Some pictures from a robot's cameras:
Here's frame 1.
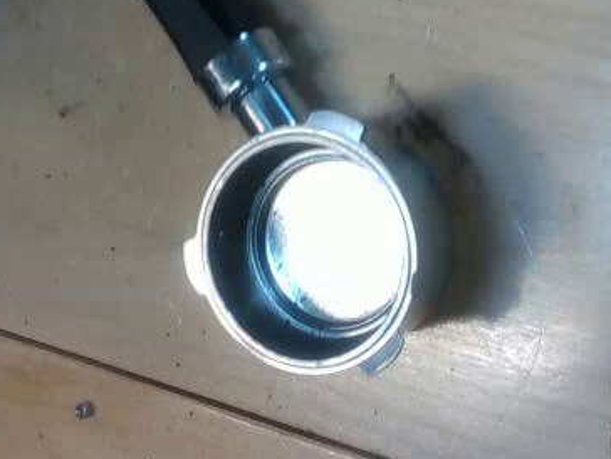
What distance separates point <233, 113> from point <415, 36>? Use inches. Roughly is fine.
2 inches
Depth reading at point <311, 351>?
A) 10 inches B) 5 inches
A
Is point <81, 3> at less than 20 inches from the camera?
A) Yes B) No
A
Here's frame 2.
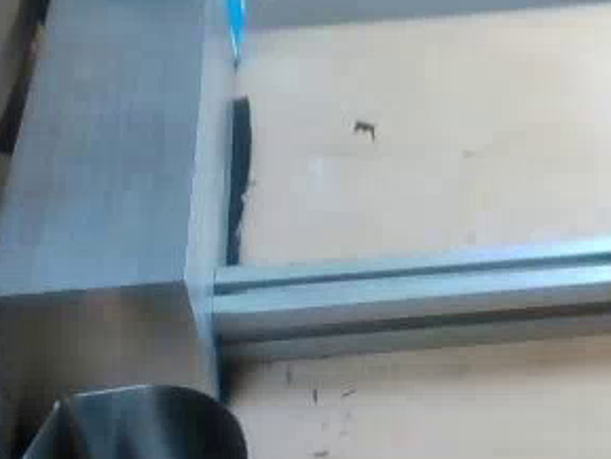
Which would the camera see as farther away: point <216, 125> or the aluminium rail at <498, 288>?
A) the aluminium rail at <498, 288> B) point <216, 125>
B
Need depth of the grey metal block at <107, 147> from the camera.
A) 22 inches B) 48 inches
A
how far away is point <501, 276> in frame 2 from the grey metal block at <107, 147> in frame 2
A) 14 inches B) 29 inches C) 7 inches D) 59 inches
C
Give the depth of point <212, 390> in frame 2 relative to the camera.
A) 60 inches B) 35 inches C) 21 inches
C
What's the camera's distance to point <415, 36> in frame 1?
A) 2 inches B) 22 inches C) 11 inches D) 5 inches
C
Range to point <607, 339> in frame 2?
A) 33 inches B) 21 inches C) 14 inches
B
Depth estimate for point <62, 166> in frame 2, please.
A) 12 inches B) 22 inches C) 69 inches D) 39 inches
B
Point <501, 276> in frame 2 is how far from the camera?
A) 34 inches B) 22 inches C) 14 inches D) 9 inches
B
